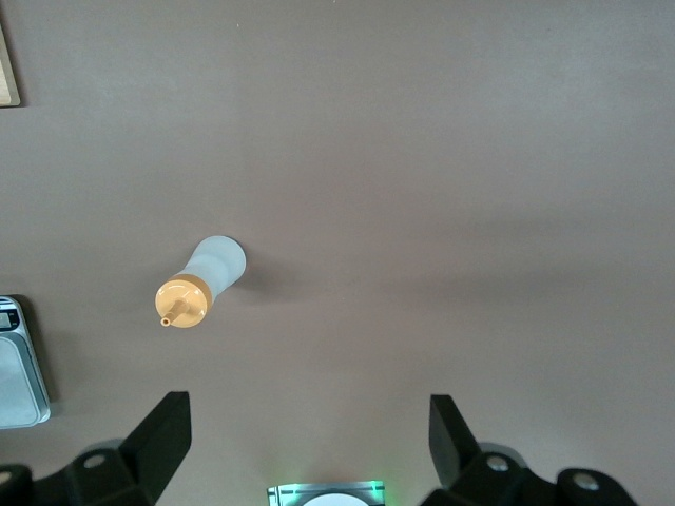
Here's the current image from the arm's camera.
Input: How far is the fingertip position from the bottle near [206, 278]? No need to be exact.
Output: It measures 30 cm.
